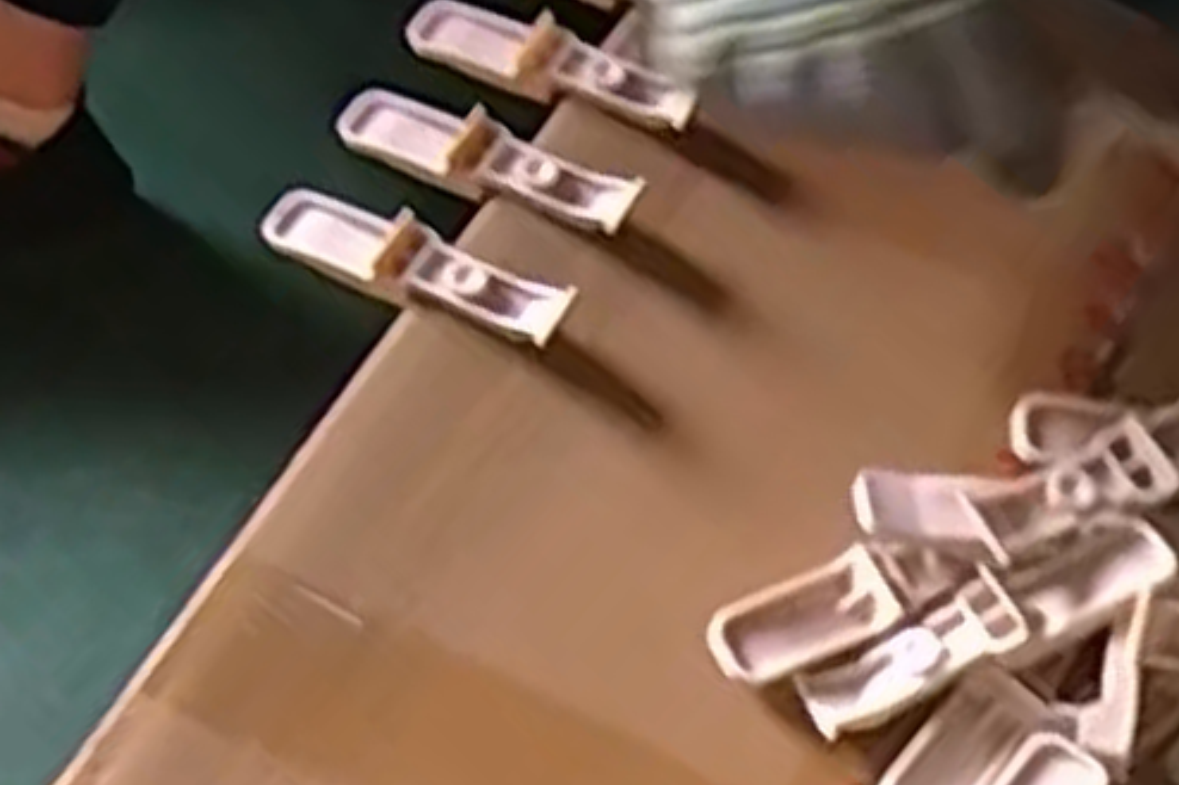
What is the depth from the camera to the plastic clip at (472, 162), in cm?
55.4
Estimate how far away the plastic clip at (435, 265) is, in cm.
53.4
